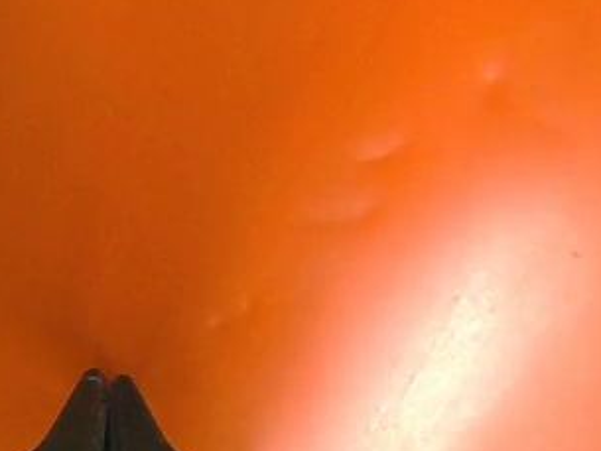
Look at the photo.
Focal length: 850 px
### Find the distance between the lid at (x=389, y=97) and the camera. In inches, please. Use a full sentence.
The estimated depth of the lid at (x=389, y=97) from the camera is 7.4 inches.

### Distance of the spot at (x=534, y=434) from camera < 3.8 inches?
no

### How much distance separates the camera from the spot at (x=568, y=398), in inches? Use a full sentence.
The spot at (x=568, y=398) sits 8.2 inches from the camera.

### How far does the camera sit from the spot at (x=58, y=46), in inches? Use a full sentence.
The depth of the spot at (x=58, y=46) is 6.5 inches.

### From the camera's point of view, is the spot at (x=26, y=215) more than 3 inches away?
yes

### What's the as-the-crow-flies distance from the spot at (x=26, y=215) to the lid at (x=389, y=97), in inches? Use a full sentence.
The real-world distance between the spot at (x=26, y=215) and the lid at (x=389, y=97) is approximately 3.1 inches.

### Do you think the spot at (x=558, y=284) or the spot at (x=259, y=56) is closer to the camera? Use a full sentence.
Between the spot at (x=558, y=284) and the spot at (x=259, y=56), the one more in the foreground is the spot at (x=259, y=56).

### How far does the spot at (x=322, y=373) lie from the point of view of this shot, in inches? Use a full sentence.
The spot at (x=322, y=373) appears at a camera distance of 7.3 inches.

